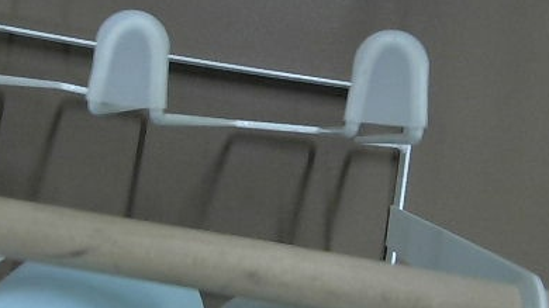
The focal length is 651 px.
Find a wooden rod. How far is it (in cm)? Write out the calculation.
Pixel: (157, 256)
Endpoints: (158, 280), (167, 227)
Apparent size = sqrt((167 - 158)**2 + (280 - 227)**2) = 54 px
Real size ~ 1.2 cm
Distance = focal length * real size / apparent size = 651 * 1.2 / 54 = 14.5 cm
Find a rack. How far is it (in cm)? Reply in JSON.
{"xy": [127, 61], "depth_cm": 16.8}
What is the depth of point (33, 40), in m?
0.326
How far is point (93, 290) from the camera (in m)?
0.175
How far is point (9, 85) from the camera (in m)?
0.322
